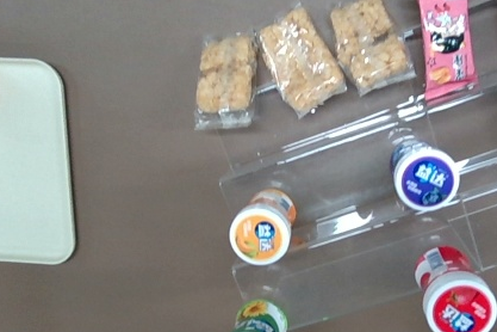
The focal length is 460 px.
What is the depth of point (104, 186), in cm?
59.8
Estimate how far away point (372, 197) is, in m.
0.570
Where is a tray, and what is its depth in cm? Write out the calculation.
Position in the image: (16, 219)
Edge pixels: (3, 59), (3, 260)
Apparent size = 260 - 59 = 201 px
Real size ≈ 26.9 cm
Depth = focal length × real size / apparent size = 460 × 26.9 / 201 = 61.6 cm
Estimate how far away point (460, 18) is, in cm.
46.4
